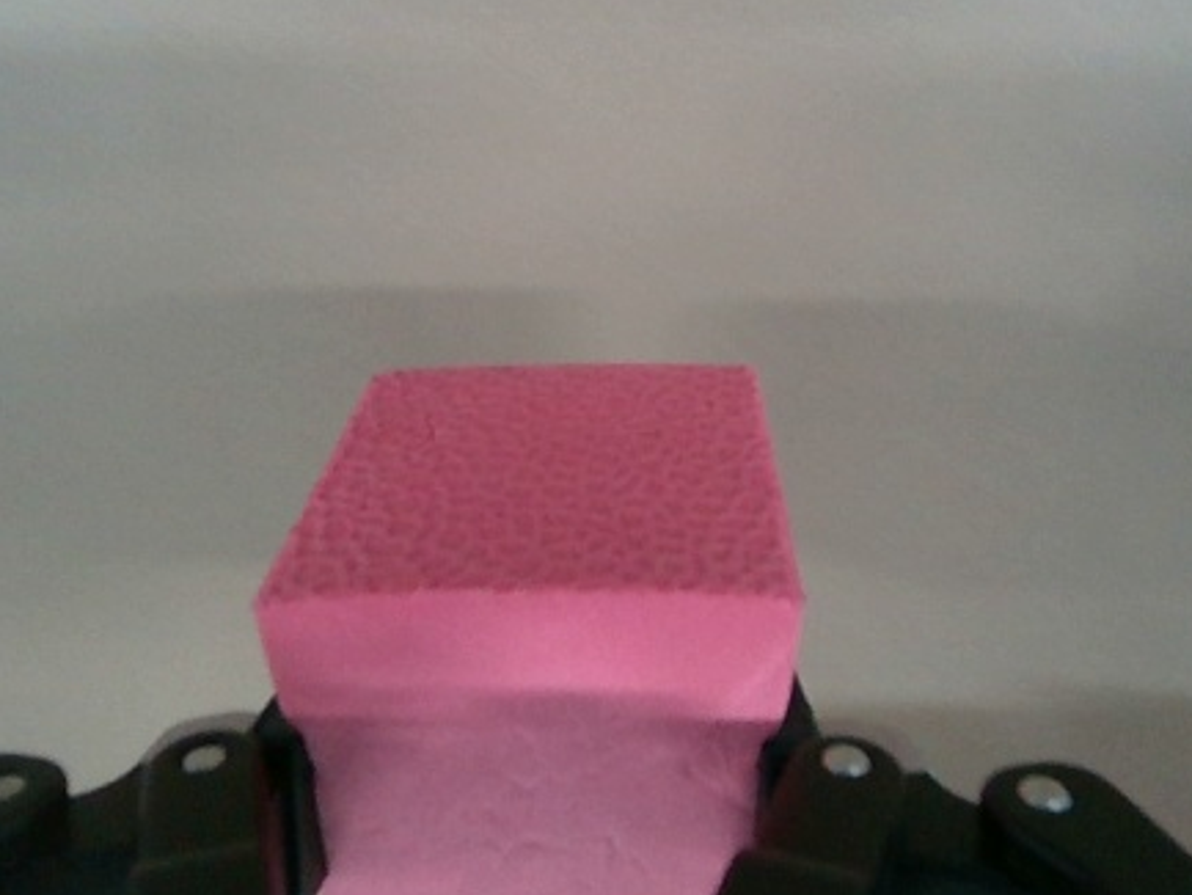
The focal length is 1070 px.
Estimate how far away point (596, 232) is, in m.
0.250
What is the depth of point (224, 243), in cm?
25.3
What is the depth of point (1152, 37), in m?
0.233
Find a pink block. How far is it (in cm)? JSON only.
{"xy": [529, 604], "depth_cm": 11.7}
